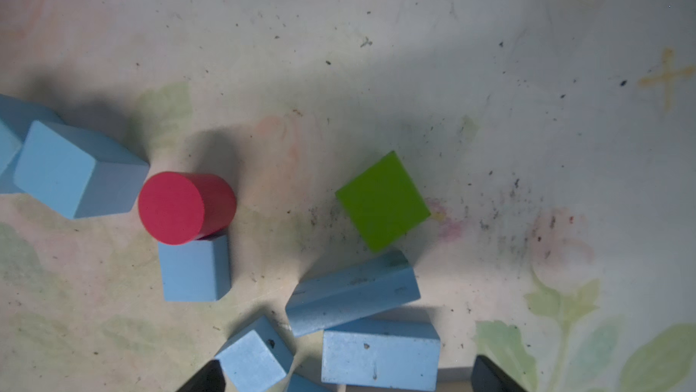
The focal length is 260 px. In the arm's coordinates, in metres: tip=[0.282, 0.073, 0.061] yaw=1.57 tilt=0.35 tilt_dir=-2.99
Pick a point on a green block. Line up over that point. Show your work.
Green block: pixel (382, 200)
Spot straight below the gripper: (346, 331)
Gap right in the picture ≈ 0.015 m
Gap up in the picture ≈ 0.057 m
Picture right, in the arm's axes = (cos(yaw), sin(yaw)) = (cos(1.57), sin(1.57)) = (0.001, 1.000)
Picture up, in the arm's axes = (-sin(yaw), cos(yaw)) = (-1.000, 0.001)
Move = gap right * picture right + gap up * picture up = 0.015 * (0.001, 1.000) + 0.057 * (-1.000, 0.001) = (-0.057, 0.015) m
Target = tip + move = (0.282, 0.073) + (-0.057, 0.015) = (0.225, 0.088) m
Length of the move = sqrt((-0.057)^2 + 0.015^2) = 0.059 m
Lined up before the move (within 0.02 m)? 0.059 >= 0.02, so no
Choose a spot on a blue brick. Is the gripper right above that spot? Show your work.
Blue brick: pixel (255, 357)
Spot straight below the gripper: (346, 331)
Gap right in the picture ≈ -0.048 m
Gap up in the picture ≈ -0.021 m
Picture right, in the arm's axes = (cos(yaw), sin(yaw)) = (cos(1.57), sin(1.57)) = (0.001, 1.000)
Picture up, in the arm's axes = (-sin(yaw), cos(yaw)) = (-1.000, 0.001)
Move = gap right * picture right + gap up * picture up = -0.048 * (0.001, 1.000) + (-0.021) * (-1.000, 0.001) = (0.021, -0.048) m
Target = tip + move = (0.282, 0.073) + (0.021, -0.048) = (0.303, 0.025) m
Length of the move = sqrt(0.021^2 + (-0.048)^2) = 0.052 m
Lined up (within 0.02 m)? 0.052 >= 0.02, so no
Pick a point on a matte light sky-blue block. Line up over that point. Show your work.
Matte light sky-blue block: pixel (374, 353)
Spot straight below the gripper: (346, 331)
Gap right in the picture ≈ 0.015 m
Gap up in the picture ≈ -0.017 m
Picture right, in the arm's axes = (cos(yaw), sin(yaw)) = (cos(1.57), sin(1.57)) = (0.001, 1.000)
Picture up, in the arm's axes = (-sin(yaw), cos(yaw)) = (-1.000, 0.001)
Move = gap right * picture right + gap up * picture up = 0.015 * (0.001, 1.000) + (-0.017) * (-1.000, 0.001) = (0.017, 0.015) m
Target = tip + move = (0.282, 0.073) + (0.017, 0.015) = (0.299, 0.088) m
Length of the move = sqrt(0.017^2 + 0.015^2) = 0.023 m
Lined up before the move (within 0.02 m)? 0.023 >= 0.02, so no
